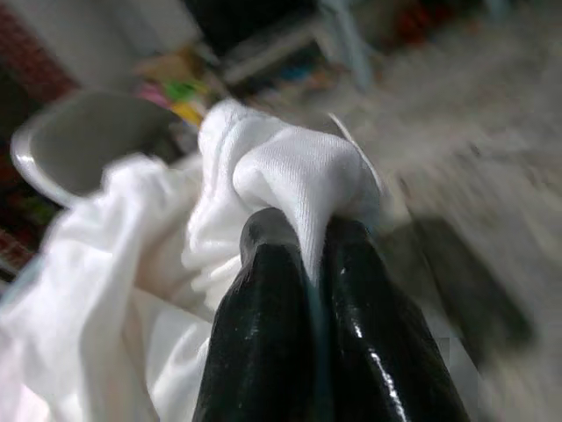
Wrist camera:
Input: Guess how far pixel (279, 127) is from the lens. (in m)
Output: 0.108 m
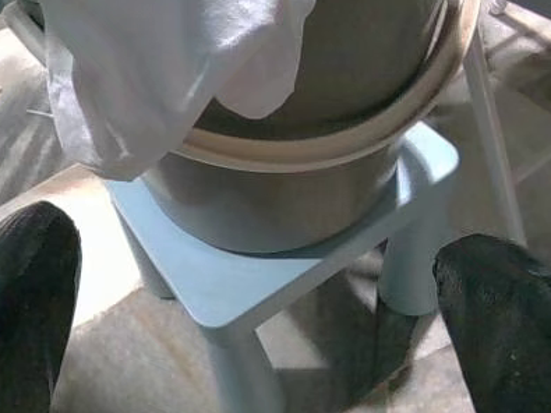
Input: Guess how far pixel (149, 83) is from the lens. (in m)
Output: 0.231 m
